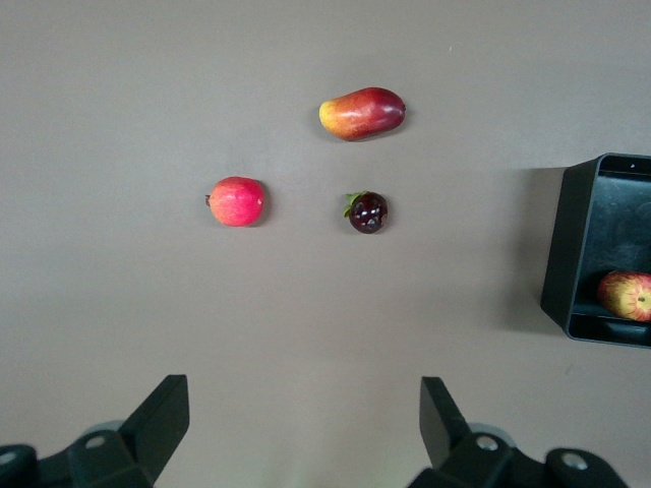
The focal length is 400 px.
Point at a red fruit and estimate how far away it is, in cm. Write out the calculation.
Pixel: (236, 200)
Edge pixels: (206, 201), (263, 201)
Apparent size = 263 − 206 = 57 px
Actual size ≈ 8.3 cm
Distance = focal length × actual size / apparent size = 400 × 8.3 / 57 = 58.2 cm
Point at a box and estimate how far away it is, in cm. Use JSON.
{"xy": [602, 228], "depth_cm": 58.6}
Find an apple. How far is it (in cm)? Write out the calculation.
Pixel: (625, 290)
Edge pixels: (624, 270), (624, 317)
Apparent size = 317 − 270 = 47 px
Actual size ≈ 6.5 cm
Distance = focal length × actual size / apparent size = 400 × 6.5 / 47 = 55.3 cm
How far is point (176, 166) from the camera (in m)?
0.638
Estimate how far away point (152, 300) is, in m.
0.675
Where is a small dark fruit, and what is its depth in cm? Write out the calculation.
Pixel: (367, 210)
Edge pixels: (344, 212), (387, 212)
Apparent size = 387 − 344 = 43 px
Actual size ≈ 6.3 cm
Distance = focal length × actual size / apparent size = 400 × 6.3 / 43 = 58.6 cm
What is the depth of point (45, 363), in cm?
71.2
